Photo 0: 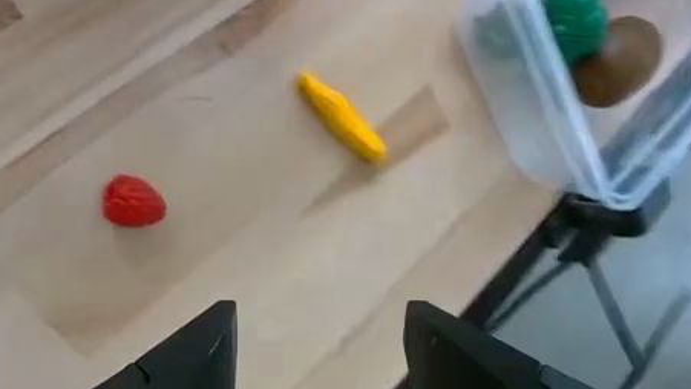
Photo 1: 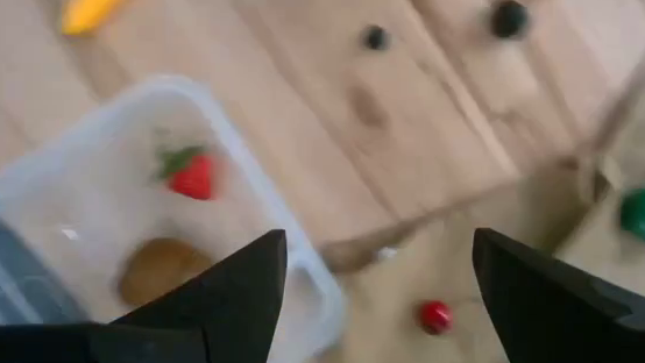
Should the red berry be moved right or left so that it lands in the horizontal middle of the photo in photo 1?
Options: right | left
left
